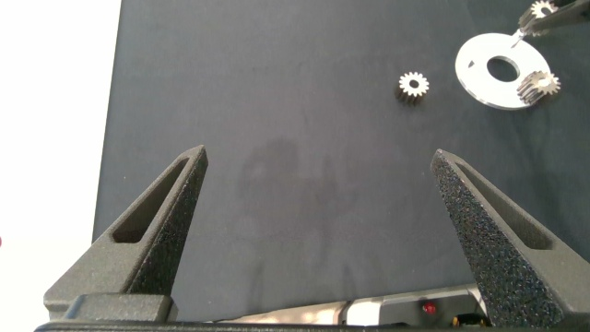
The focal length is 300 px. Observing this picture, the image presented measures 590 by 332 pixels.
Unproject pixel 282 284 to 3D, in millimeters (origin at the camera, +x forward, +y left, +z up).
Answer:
(361, 15, -144)

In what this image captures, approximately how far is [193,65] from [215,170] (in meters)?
0.187

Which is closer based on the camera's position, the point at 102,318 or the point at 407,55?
the point at 102,318

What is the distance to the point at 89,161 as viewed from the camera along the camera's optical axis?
41.7cm

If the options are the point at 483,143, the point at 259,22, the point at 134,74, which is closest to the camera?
the point at 483,143

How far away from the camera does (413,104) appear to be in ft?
1.481

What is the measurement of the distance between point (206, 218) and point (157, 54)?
28.8 cm

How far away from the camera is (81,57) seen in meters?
0.485

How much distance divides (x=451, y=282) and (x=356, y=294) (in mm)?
118

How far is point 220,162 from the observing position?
0.418 meters

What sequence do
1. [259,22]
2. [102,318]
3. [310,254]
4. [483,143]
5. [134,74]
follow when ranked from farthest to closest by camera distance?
[259,22] → [134,74] → [483,143] → [310,254] → [102,318]

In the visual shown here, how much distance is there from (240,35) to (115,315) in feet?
1.669

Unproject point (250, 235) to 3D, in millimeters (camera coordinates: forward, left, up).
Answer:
(382, 57, -89)

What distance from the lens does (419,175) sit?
0.411 metres

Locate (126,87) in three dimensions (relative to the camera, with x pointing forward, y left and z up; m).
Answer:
(0.462, 0.261, 0.122)

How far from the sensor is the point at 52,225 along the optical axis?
1.267 ft

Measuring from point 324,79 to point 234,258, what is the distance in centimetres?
29.5

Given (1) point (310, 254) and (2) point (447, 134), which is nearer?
(1) point (310, 254)

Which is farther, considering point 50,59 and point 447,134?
point 50,59

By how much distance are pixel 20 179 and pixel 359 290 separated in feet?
1.573

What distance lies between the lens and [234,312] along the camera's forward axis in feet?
1.149

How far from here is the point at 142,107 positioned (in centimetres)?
44.9

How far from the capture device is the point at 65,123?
440mm
